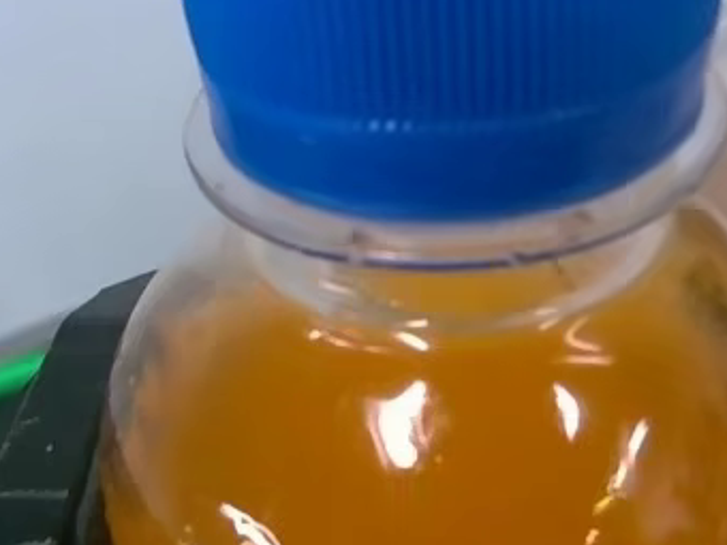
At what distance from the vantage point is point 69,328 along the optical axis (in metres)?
0.07

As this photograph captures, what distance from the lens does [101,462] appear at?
0.211ft

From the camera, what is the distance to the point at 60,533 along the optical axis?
5.8cm

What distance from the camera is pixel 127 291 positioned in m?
0.08

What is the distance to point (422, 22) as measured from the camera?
0.05 metres

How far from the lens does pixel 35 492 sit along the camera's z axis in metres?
0.06

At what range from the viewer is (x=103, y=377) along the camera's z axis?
0.220ft

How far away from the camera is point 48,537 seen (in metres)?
0.06
